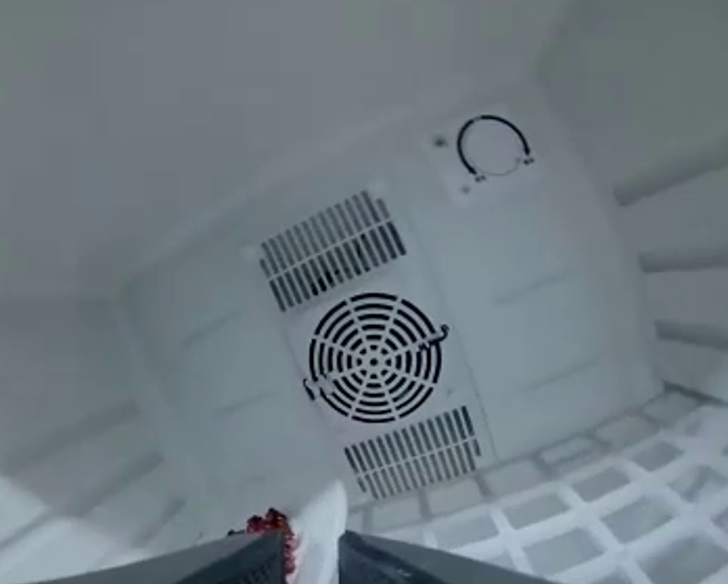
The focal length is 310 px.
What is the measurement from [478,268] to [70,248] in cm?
24.2

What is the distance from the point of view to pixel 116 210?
14.7 centimetres

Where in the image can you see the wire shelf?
(626, 509)

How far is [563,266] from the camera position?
0.626ft

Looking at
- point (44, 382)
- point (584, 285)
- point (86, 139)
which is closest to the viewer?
point (86, 139)

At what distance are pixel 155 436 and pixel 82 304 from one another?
0.115 meters

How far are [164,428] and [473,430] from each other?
22.4cm

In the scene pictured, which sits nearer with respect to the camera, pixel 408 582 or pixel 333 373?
pixel 408 582

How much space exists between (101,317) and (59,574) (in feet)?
0.586

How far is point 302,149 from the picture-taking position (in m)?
0.195

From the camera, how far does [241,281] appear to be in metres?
0.203

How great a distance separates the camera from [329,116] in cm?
18.0

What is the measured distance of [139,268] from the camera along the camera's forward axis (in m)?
0.203

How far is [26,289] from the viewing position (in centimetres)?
13.2

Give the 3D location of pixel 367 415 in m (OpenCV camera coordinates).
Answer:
(0.003, 0.078, 0.192)

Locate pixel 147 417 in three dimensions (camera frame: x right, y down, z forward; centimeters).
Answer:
(-16.1, 8.7, 18.8)

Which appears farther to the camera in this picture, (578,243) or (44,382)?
(578,243)

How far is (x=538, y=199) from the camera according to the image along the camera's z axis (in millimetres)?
194
